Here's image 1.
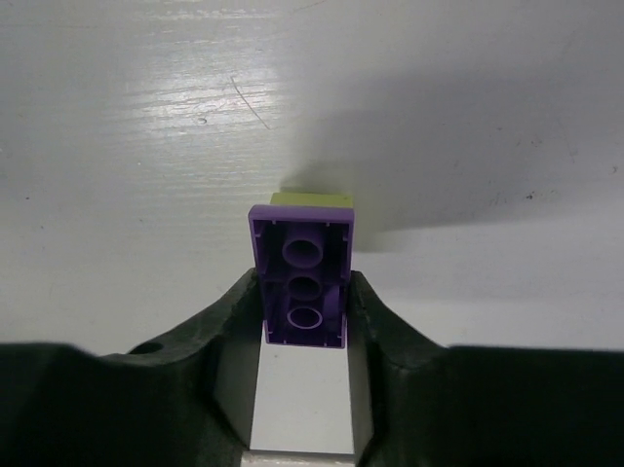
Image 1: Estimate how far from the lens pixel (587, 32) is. 11.3 centimetres
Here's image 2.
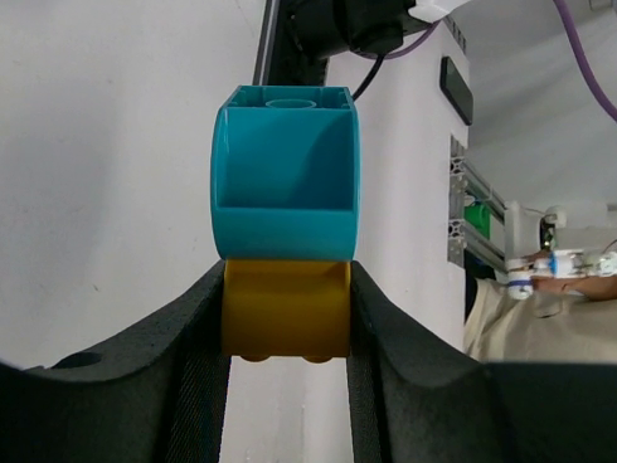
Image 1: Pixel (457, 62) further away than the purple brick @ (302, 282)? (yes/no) no
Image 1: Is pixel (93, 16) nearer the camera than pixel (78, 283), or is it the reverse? pixel (93, 16)
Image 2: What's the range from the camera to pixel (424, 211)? 79.2 centimetres
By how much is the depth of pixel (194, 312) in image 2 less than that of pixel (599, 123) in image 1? 2.8 centimetres
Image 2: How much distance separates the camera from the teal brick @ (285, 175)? 10.7 centimetres
